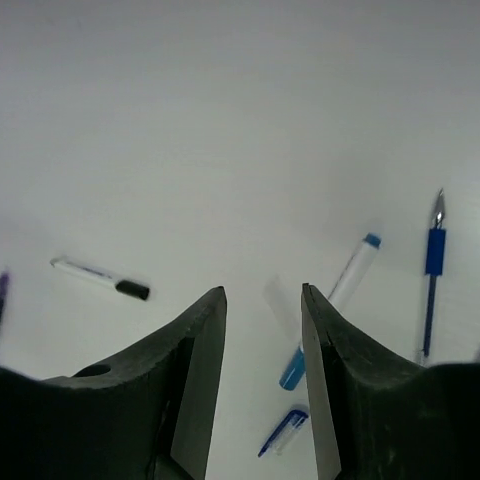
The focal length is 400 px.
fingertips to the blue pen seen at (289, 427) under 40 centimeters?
yes
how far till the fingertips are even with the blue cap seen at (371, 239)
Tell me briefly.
About 9.1 centimeters along the axis.
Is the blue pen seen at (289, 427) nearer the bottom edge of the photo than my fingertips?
Yes.
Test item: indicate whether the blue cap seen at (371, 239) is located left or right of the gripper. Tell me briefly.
Right, judging by the image.
